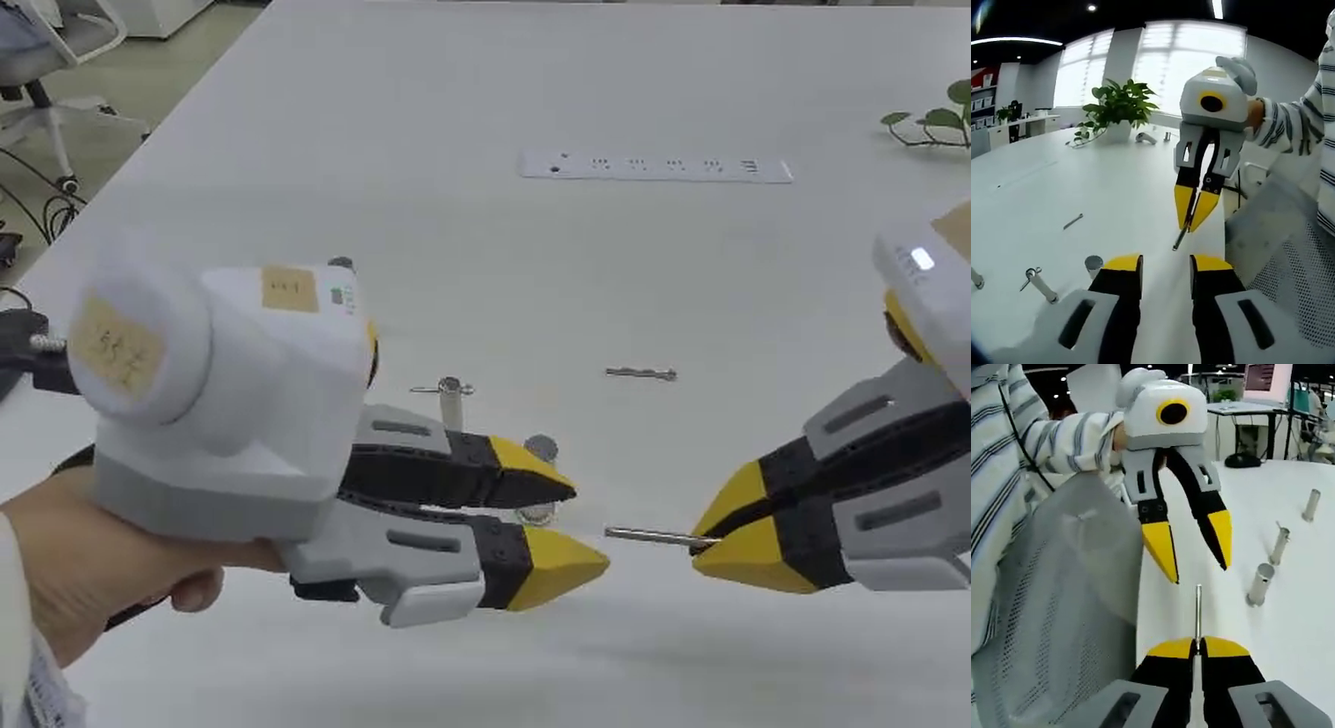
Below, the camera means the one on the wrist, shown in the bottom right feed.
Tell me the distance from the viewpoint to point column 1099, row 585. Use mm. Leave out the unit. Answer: 254
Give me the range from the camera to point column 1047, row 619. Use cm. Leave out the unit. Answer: 18.3
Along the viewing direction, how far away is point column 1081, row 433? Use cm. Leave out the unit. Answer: 23.8
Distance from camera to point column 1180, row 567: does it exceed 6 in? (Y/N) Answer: Y
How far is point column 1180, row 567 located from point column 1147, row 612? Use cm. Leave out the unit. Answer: 8.4
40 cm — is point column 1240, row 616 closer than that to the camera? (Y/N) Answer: Y
